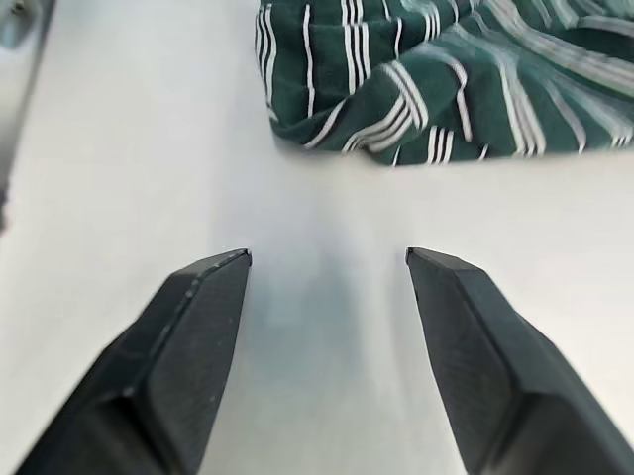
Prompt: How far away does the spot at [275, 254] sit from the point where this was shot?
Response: 0.111 meters

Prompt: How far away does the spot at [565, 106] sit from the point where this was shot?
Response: 0.131 meters

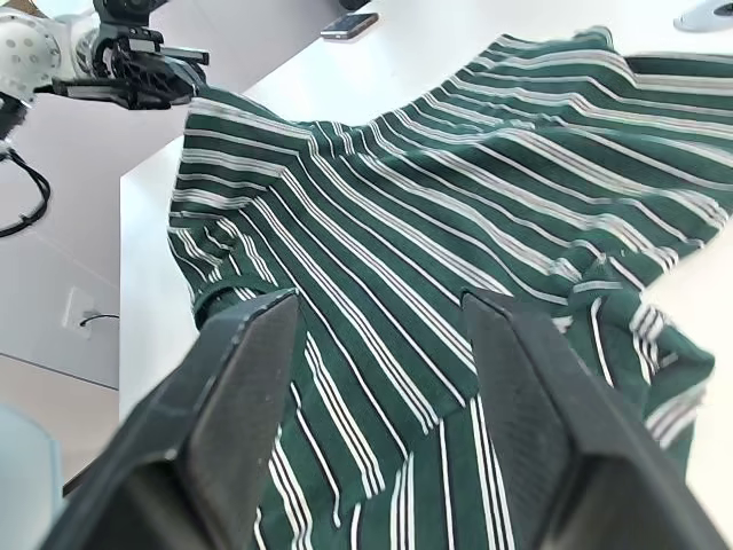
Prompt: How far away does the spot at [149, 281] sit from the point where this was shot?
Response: 0.394 meters

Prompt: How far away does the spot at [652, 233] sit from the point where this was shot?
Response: 0.178 meters

